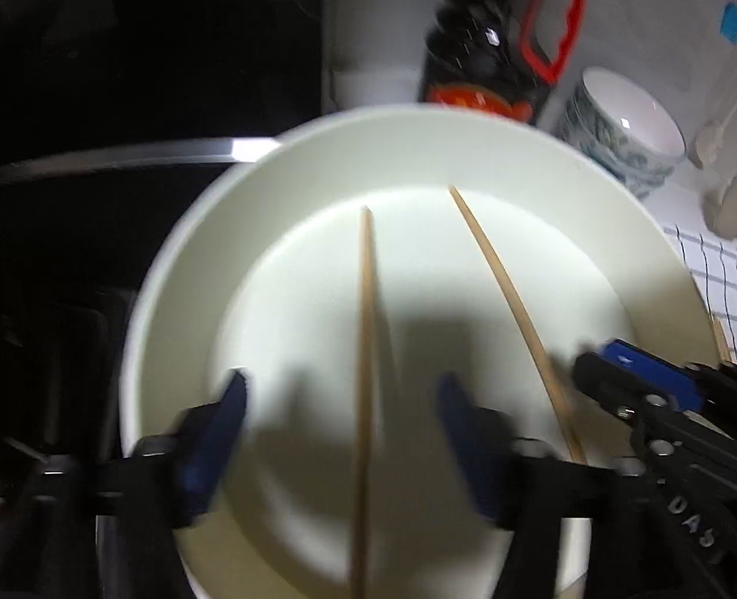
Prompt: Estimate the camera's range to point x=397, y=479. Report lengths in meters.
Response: Around 0.151 m.

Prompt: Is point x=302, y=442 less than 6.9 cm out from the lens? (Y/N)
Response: N.

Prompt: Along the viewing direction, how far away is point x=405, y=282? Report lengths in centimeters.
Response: Around 19.6 cm.

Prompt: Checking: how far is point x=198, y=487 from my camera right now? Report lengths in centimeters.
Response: Around 7.0 cm.

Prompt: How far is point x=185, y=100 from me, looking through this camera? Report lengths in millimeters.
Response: Around 224 mm.

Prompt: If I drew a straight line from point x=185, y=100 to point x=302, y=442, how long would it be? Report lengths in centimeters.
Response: Around 25.5 cm.

